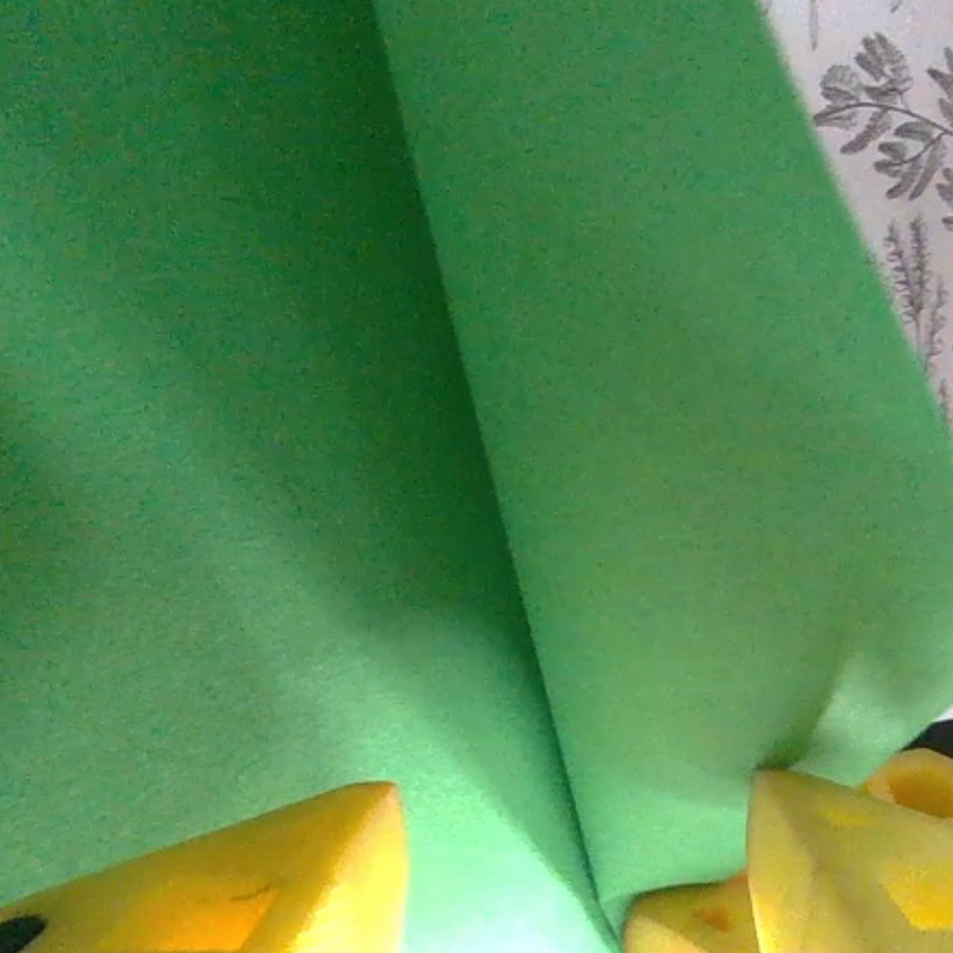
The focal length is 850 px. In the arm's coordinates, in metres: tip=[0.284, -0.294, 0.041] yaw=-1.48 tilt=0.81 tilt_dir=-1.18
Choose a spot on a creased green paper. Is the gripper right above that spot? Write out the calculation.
Creased green paper: pixel (513, 376)
Spot straight below the gripper: (444, 743)
Error right in the picture ≈ -0.005 m, after correcting for the viewing angle (in raw pixels, the point is right of the landing spot)
Error up in the picture ≈ 0.049 m
Picture right, in the arm's axes = (cos(yaw), sin(yaw)) = (cos(-1.48), sin(-1.48)) = (0.091, -0.996)
Picture up, in the arm's axes = (-sin(yaw), cos(yaw)) = (0.996, 0.091)
Move = error right × picture right + error up × picture up = -0.005 × (0.091, -0.996) + 0.049 × (0.996, 0.091) = (0.048, 0.009) m
Goal = tip + move = (0.284, -0.294) + (0.048, 0.009) = (0.332, -0.285) m
Length of the move = √(0.048² + 0.009²) = 0.049 m
Lined up (within 0.02 m)? 0.049 ≥ 0.02, so no
